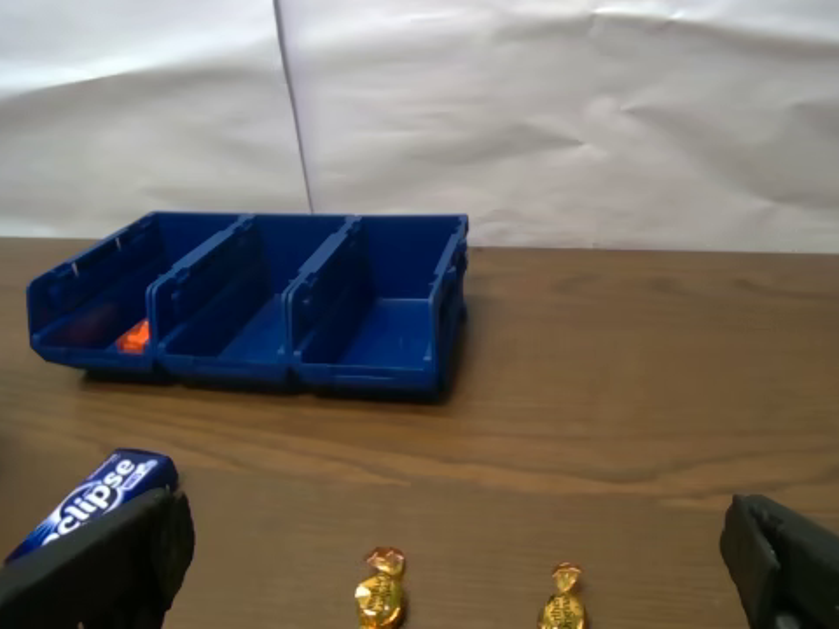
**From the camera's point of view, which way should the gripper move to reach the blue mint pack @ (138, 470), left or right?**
Left.

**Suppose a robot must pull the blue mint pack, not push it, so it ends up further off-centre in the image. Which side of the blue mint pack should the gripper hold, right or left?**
Left.

